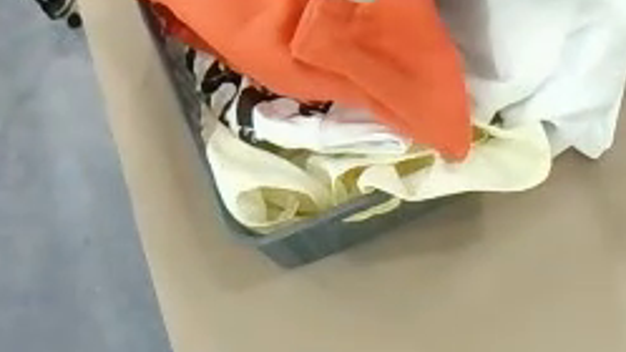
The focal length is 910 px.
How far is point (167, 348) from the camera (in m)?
1.574
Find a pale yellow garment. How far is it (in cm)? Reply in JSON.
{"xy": [270, 187], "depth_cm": 53.8}
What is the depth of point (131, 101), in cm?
72.6
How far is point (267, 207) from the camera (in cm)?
55.3
